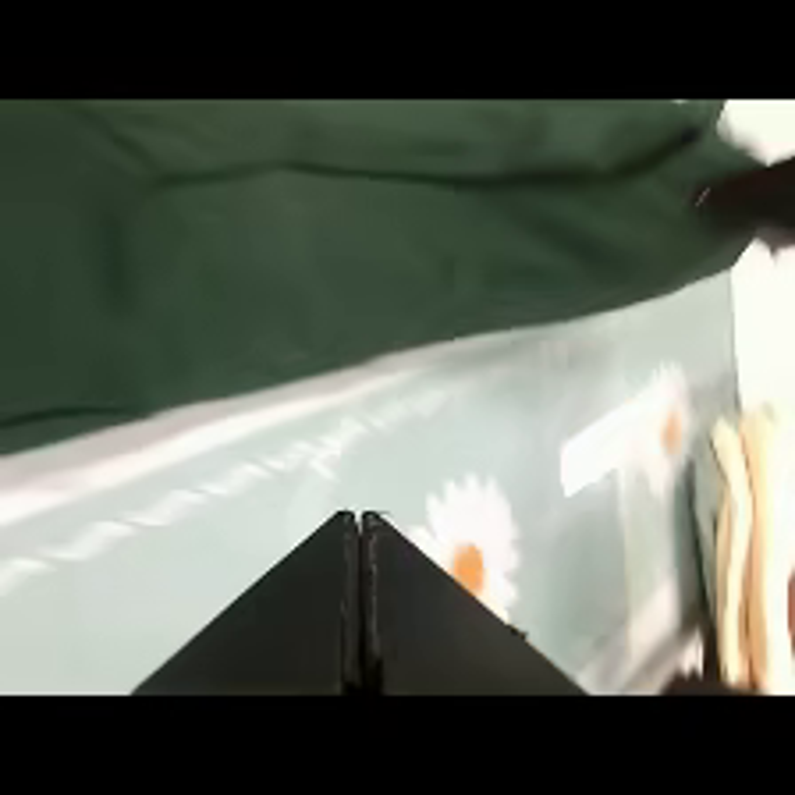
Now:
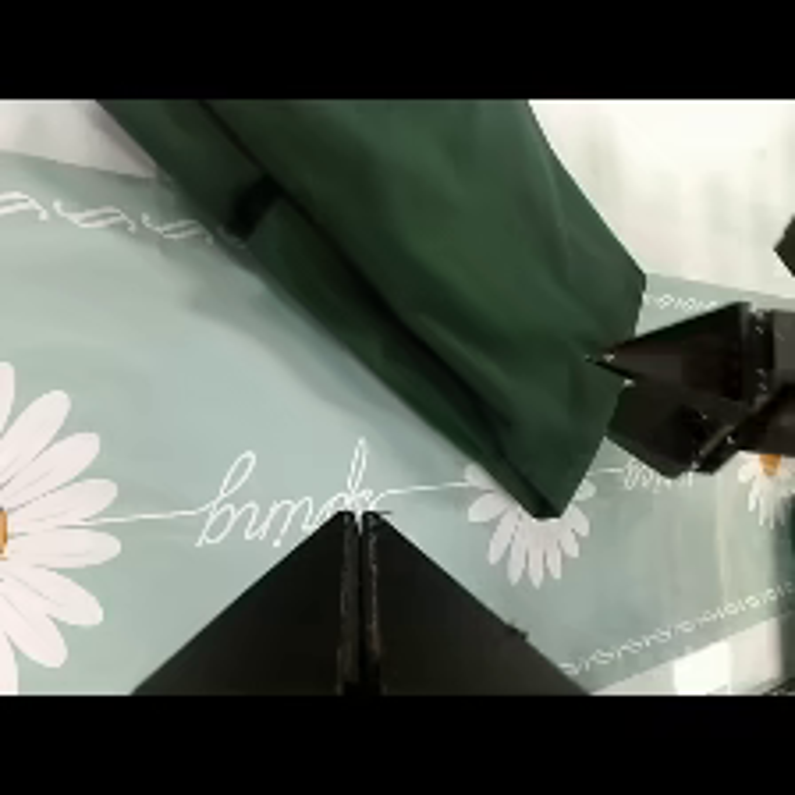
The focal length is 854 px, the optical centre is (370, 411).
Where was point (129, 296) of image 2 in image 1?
[48, 647]
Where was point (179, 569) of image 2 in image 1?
out of view
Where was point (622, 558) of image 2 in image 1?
[549, 605]
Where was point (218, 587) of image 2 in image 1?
out of view
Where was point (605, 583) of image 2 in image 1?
[536, 637]
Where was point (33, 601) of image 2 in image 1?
out of view
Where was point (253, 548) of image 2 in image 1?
out of view
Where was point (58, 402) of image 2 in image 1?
out of view
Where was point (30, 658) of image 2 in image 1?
out of view
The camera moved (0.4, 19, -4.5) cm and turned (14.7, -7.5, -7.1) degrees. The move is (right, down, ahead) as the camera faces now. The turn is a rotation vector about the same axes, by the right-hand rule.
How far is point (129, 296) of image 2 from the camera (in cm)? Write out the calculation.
In image 1: (48, 647)
Lens distortion: small
Corrected for the turn = (48, 647) rotated by (-14.7, 7.5, 7.1) degrees = (103, 850)
Shift in y = 850 - 296 = 554 px
Pixels from centre = 850 - 411 = 439 px
Depth = (focal length * move down - pixels from centre * move ahead) / shift = (854 * 19 - 439 * (-4.5)) / 554 = (16226 - (-1975.5)) / 554 = 18201.5 / 554 = 32.9 cm
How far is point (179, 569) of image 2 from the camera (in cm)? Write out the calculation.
In image 1: out of view, so can't triangulate
Depth: about 33.4 cm
